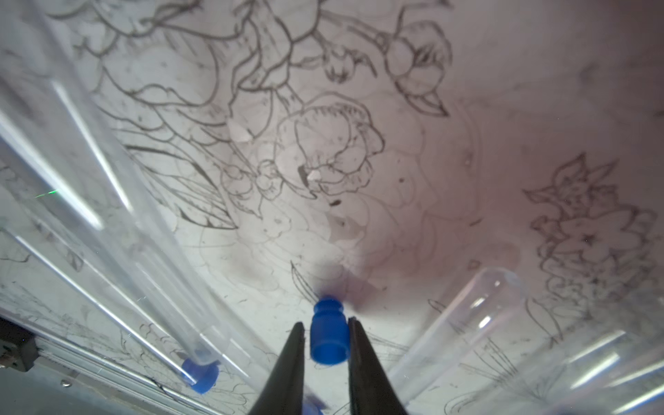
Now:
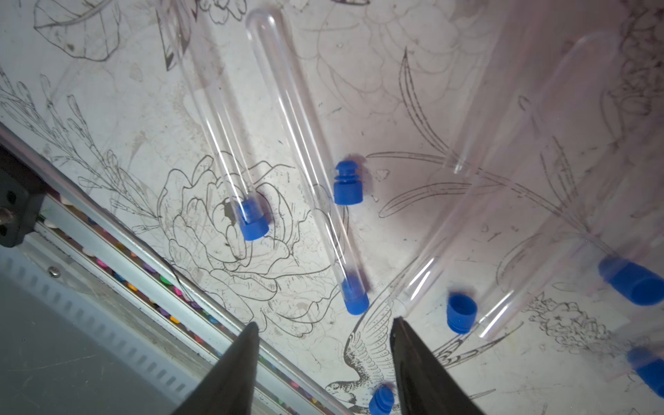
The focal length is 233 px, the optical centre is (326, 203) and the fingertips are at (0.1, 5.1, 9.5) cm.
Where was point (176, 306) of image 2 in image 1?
[170, 402]
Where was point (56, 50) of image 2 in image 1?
out of view
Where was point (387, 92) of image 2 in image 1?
[287, 291]
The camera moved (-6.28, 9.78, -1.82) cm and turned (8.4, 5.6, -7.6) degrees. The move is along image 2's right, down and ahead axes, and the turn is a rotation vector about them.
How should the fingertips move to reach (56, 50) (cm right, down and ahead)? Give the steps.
Same point in image 1: out of view, so can't triangulate
Estimated depth ≈ 12.9 cm
Right of the camera ≈ -15.0 cm
Down from the camera ≈ -7.9 cm
Offset = (right, down, depth) − fingertips = (-15.0, -7.9, 12.9) − (0.1, 5.1, 9.5) = (-15.1, -13.0, 3.4) cm
Would the fingertips close on that exact spot? no
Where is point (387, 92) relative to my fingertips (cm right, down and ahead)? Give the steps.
Same point in image 1: (287, 291)
Lens distortion: small
Without the rotation = (287, 291) rotated by (-8.4, -5.6, 7.6) degrees = (245, 327)
Parallax in y = 327 − 92 = 235 px
Pixels from centre = 327 − 203 = 124 px
Depth = (focal length × move down − pixels from centre × move ahead) ÷ parallax = (233 × 9.78 − 124 × (-1.82)) ÷ 235 = (2278.74 − (-225.68)) ÷ 235 = 2504.42 ÷ 235 = 10.7 cm
Right of the camera ≈ 2.8 cm
Down from the camera ≈ -4.7 cm
Offset = (right, down, depth) − fingertips = (2.8, -4.7, 10.7) − (0.1, 5.1, 9.5) = (2.7, -9.8, 1.2) cm
Would the fingertips close on that exact spot? no
